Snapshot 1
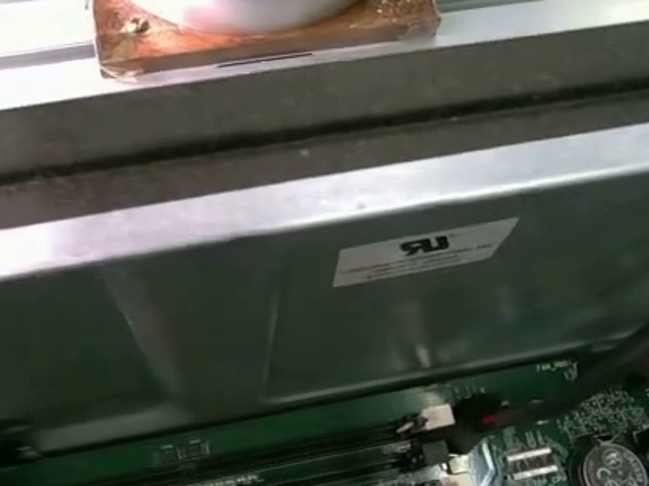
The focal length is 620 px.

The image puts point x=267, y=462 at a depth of 19.0 cm.
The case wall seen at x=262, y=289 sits 10.8 cm from the camera.
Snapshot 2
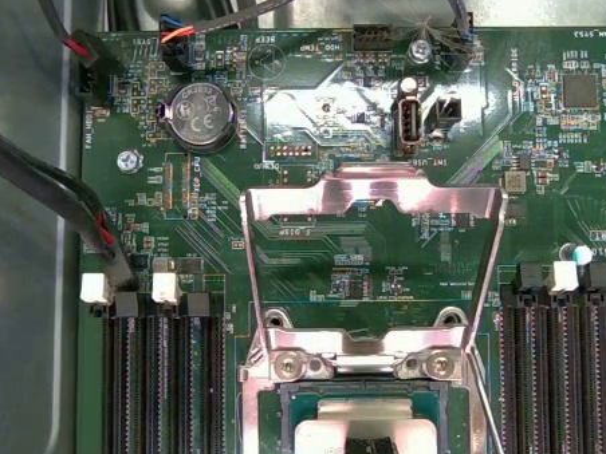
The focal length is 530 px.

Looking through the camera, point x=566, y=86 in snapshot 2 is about 16.7 cm away.
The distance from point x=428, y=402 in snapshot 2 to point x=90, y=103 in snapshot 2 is 14.1 cm.
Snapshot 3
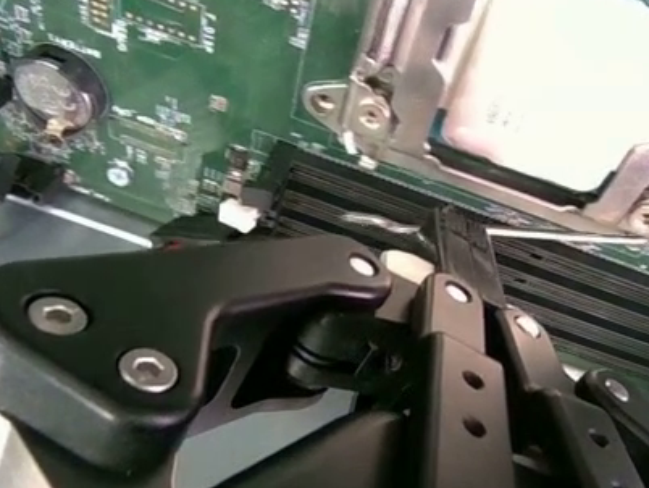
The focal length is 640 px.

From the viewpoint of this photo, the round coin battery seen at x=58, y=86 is 16.8 cm away.
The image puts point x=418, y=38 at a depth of 13.0 cm.
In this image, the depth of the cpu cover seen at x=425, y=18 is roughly 12.7 cm.
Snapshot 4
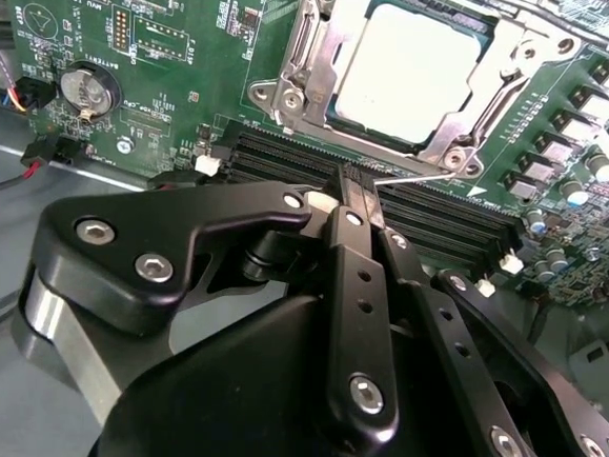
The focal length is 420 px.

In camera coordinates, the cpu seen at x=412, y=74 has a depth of 14.1 cm.
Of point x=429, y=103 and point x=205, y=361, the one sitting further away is point x=429, y=103.
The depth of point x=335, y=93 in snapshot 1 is 6.7 cm.
